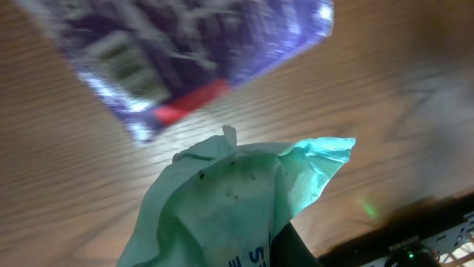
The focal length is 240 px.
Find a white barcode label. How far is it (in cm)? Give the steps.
Pixel: (124, 63)
Edges: (116, 82), (145, 58)
Apparent span = √((145 - 116)² + (82 - 58)²) = 38 px
Real span ≈ 2.5 cm
Distance = focal length × real span / apparent span = 240 × 2.5 / 38 = 15.8 cm
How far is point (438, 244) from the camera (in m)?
0.341
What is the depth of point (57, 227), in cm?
19.7
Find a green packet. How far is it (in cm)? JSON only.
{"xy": [231, 191], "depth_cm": 7.1}
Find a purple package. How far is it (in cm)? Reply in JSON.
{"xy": [161, 54], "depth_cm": 15.5}
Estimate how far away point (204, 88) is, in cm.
17.3
